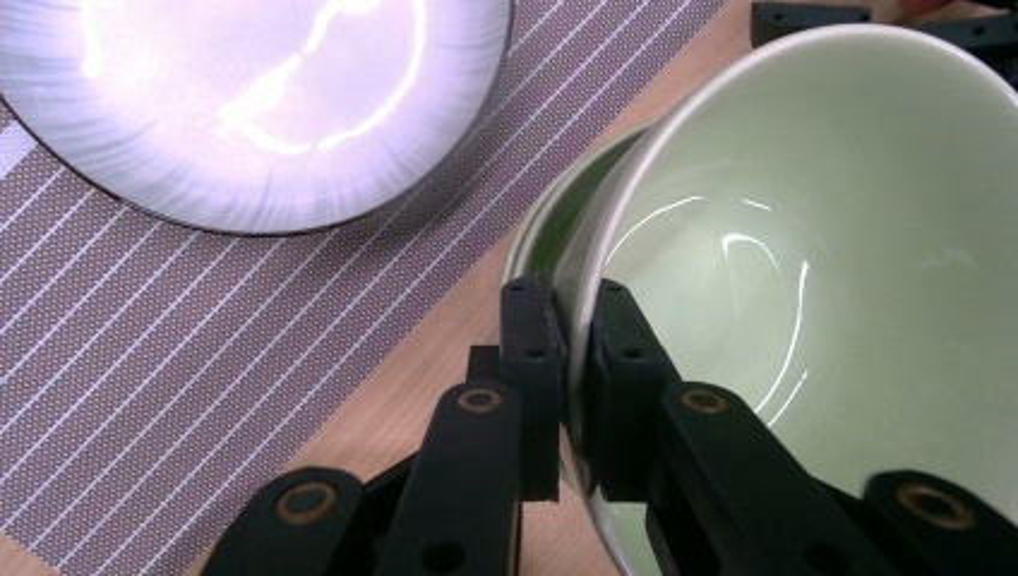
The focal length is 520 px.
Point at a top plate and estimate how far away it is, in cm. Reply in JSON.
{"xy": [255, 114], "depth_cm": 20.1}
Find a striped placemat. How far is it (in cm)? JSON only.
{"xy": [193, 342], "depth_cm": 21.0}
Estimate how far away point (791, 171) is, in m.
0.162
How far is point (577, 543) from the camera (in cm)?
23.7
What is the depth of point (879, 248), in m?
0.164
